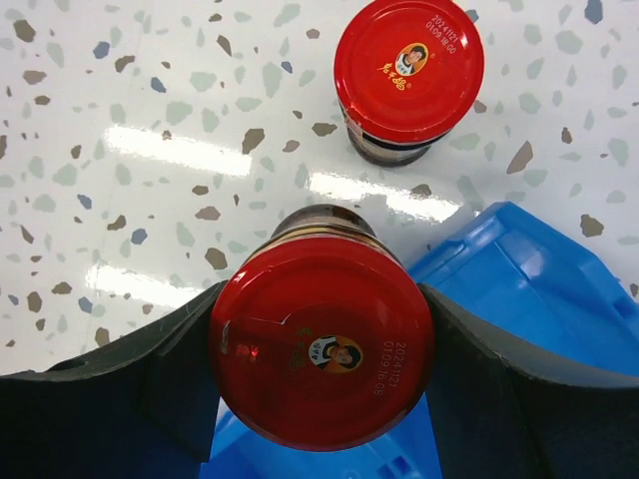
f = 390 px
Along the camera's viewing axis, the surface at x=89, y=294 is 344 millimeters out.
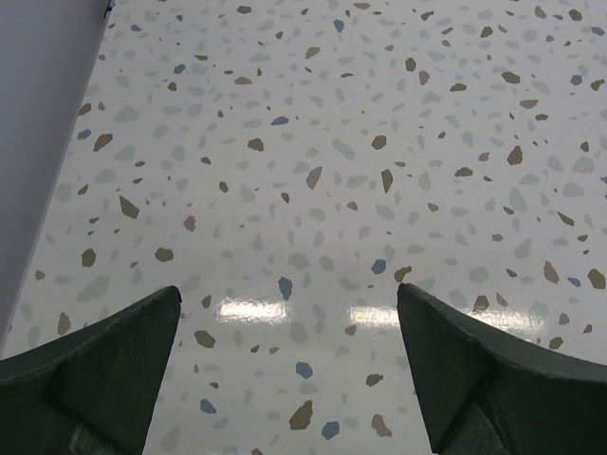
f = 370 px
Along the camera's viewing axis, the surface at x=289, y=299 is 337 millimeters out.
